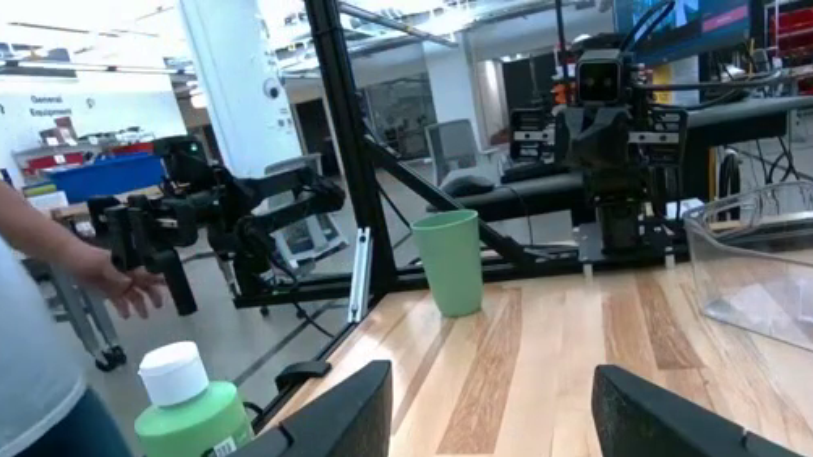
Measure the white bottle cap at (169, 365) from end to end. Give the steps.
True size ≈ 3.0 cm
Edge pixels: (162, 346), (183, 401)
Apparent size = sqrt((183 - 162)^2 + (401 - 346)^2) = 59 px
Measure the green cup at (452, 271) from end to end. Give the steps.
True size ≈ 13.7 cm
Edge pixels: (443, 212), (460, 315)
Apparent size = sqrt((460 - 443)^2 + (315 - 212)^2) = 104 px
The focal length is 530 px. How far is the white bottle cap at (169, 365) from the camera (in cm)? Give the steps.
Depth = focal length * true size / apparent size = 530 * 3.0 / 59 = 26.9 cm
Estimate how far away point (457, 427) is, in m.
0.443
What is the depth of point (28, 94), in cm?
454.5
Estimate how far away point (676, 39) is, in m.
1.099
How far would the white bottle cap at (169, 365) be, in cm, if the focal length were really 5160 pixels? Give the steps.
Depth = focal length * true size / apparent size = 5160 * 3.0 / 59 = 262.4 cm
